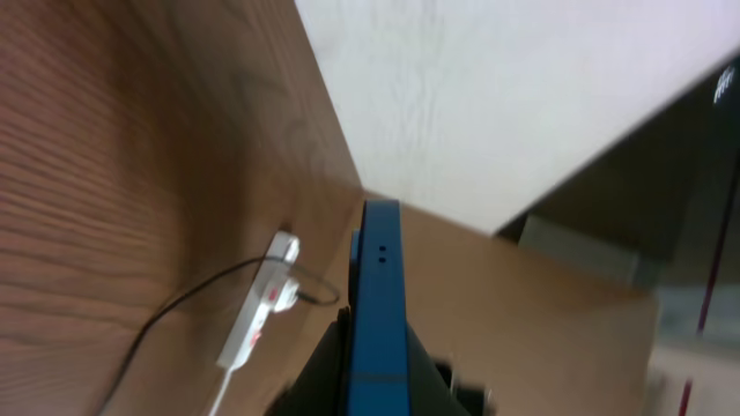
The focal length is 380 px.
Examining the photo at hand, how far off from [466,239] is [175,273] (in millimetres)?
722

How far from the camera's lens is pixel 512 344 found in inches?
34.07

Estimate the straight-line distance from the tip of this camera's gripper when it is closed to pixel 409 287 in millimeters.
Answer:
856

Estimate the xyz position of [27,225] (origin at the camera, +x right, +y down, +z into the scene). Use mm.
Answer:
(-195, 10, 210)

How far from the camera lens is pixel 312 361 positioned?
0.235 feet

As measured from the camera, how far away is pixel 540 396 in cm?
83.2

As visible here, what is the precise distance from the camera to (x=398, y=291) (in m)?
0.082

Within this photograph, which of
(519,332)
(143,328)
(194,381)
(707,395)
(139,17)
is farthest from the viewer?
(707,395)

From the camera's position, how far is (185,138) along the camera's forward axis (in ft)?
0.999

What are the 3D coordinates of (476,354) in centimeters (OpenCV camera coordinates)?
(24.2, 33.9, 87.1)

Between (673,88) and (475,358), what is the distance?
0.726 m

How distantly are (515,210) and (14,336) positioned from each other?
2.282 ft

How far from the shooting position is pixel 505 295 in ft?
2.937

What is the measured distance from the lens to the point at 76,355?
10.98 inches

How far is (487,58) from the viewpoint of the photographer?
1.147ft

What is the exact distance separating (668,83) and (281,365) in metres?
0.866

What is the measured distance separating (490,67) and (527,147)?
0.153 meters

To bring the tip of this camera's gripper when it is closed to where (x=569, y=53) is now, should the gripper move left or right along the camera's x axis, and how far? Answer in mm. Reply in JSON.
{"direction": "right", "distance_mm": 161}

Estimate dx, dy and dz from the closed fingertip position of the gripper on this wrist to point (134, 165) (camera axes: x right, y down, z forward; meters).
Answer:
(-0.169, -0.064, 0.171)

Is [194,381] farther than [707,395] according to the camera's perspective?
No

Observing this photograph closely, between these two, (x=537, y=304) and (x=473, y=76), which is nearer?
(x=473, y=76)

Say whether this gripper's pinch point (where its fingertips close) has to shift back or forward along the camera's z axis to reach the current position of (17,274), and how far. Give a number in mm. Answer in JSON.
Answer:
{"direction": "forward", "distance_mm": 120}

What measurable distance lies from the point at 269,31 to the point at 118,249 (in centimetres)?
23.4

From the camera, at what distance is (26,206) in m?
0.205

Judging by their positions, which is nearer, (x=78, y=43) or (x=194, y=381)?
(x=78, y=43)

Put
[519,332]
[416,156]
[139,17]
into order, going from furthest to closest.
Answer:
[519,332] > [416,156] > [139,17]

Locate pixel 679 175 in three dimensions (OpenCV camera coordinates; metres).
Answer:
(0.692, -0.076, 0.838)
